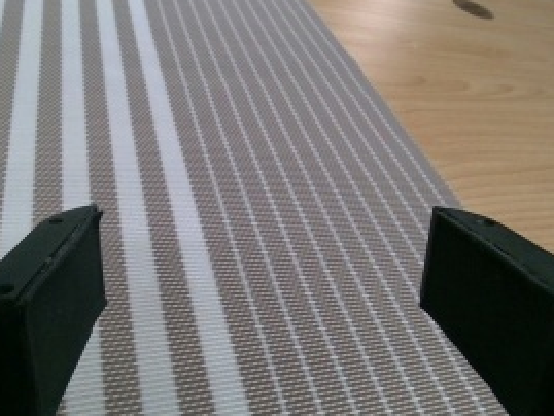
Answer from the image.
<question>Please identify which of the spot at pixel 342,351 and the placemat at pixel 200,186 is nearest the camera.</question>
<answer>The spot at pixel 342,351</answer>
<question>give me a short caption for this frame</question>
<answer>Gripper view over a striped woven mat on a wooden surface.</answer>
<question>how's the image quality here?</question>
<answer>a bit soft and low-res, but readable</answer>
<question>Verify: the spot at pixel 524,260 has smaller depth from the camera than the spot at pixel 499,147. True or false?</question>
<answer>True</answer>
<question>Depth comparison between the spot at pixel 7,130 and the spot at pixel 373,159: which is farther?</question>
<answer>The spot at pixel 373,159</answer>
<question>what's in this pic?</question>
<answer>A grey-brown woven mat with white stripes lies on a light wood surface, with two black gripper fingers at the left and right edges.</answer>
